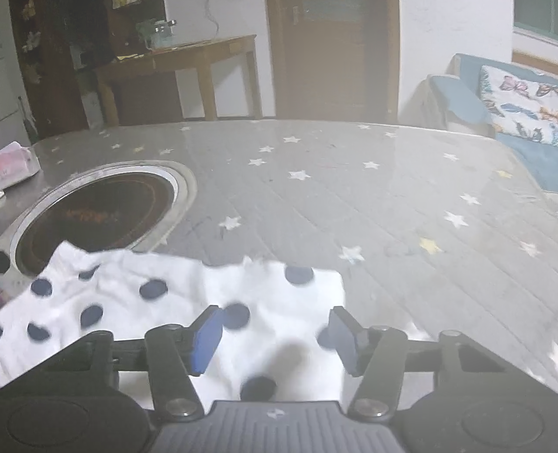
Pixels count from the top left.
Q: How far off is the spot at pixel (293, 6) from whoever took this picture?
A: approx. 6.4 ft
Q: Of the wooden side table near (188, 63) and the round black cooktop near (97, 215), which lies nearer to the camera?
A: the round black cooktop
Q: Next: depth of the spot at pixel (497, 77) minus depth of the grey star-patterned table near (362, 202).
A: approx. 3.6 ft
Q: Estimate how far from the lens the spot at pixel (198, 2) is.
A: approx. 6.2 ft
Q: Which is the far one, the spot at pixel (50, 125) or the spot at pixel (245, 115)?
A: the spot at pixel (50, 125)
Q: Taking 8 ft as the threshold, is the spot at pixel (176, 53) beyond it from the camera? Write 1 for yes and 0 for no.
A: 0
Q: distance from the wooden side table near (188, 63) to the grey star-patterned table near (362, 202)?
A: approx. 4.8 ft
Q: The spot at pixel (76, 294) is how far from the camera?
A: approx. 0.7 ft
